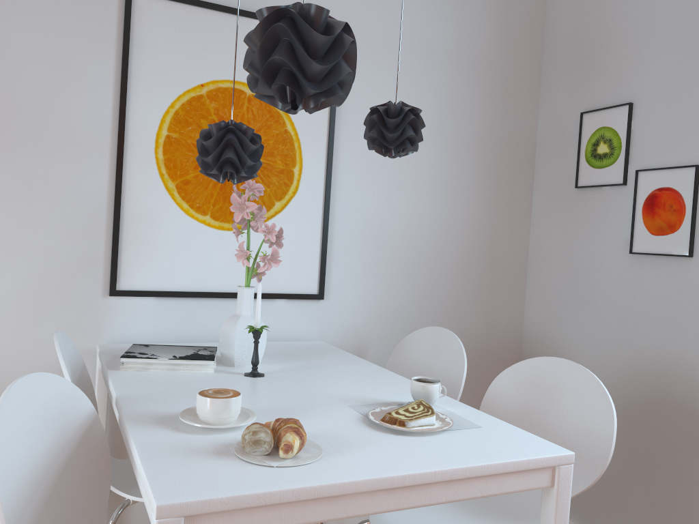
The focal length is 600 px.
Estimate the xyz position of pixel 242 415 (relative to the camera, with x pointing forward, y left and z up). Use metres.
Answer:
(1.31, 0.19, -0.35)

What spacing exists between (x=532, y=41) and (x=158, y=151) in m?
1.79

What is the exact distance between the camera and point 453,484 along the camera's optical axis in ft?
3.67

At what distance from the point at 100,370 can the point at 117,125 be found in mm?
827

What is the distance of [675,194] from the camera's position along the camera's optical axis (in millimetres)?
2175

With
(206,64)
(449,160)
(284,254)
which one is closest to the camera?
(206,64)

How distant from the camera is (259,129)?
7.39 ft

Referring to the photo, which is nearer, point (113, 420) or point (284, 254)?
point (113, 420)

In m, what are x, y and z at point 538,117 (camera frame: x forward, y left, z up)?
(2.82, -0.97, 0.65)

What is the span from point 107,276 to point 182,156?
1.61 ft

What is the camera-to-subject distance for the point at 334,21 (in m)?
1.55

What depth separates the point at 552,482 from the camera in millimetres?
1222

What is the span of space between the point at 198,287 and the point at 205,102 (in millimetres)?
666

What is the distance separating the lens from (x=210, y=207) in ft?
7.19

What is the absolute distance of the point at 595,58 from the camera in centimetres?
254

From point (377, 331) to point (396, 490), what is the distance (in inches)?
57.5

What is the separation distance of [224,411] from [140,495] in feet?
1.99

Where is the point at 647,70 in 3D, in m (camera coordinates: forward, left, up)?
(2.31, -1.21, 0.71)

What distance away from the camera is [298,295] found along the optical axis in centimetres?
235

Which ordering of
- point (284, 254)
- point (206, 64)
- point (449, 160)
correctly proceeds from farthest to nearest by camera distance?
point (449, 160) → point (284, 254) → point (206, 64)

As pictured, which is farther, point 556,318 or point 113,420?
point 556,318

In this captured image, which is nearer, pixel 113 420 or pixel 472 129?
pixel 113 420

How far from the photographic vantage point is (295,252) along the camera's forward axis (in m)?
2.34
